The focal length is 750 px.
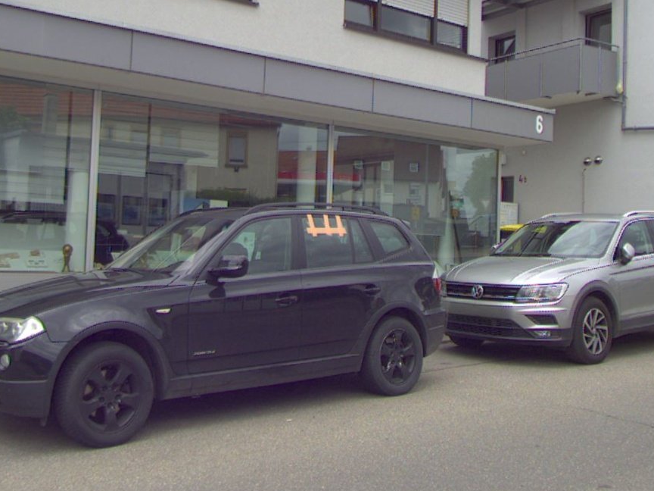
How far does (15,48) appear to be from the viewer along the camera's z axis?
26.1ft

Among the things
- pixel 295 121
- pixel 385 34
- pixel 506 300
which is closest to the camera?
pixel 506 300

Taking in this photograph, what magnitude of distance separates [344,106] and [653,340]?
5.05m

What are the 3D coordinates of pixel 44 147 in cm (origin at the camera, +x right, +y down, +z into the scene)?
(-382, -126, 961)

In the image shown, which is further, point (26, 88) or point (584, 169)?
point (584, 169)

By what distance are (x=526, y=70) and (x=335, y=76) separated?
34.0 ft

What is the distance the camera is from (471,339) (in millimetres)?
9807

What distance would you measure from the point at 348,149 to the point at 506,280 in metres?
9.31

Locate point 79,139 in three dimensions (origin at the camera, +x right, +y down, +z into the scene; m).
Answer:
(-3.43, -1.41, 9.93)

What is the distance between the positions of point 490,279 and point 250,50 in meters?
4.24

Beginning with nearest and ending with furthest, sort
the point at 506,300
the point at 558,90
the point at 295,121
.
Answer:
the point at 506,300 < the point at 295,121 < the point at 558,90

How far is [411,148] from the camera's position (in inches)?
549

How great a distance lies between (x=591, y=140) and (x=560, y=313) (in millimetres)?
12905

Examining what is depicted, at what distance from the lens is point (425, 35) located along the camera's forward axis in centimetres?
1427

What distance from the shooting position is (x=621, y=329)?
10798 millimetres

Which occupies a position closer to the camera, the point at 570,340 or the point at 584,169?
the point at 570,340

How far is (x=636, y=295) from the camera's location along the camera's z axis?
931 cm

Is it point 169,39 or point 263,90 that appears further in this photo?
point 263,90

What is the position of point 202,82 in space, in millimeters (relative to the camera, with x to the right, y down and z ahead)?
(-1663, -2076, 9665)

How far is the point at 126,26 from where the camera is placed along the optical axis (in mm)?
8736

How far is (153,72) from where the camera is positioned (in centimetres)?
906

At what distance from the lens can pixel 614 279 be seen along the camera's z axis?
29.3 feet

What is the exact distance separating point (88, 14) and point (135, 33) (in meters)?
1.53
